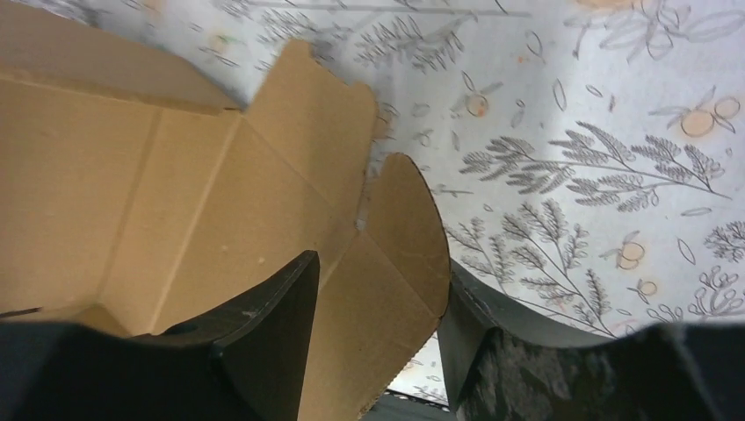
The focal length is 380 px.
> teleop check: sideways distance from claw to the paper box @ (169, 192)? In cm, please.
Left by 11.7 centimetres
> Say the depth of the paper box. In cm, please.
About 21.6 centimetres
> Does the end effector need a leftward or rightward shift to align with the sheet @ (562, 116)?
Right
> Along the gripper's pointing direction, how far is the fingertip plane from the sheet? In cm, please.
About 5.9 centimetres
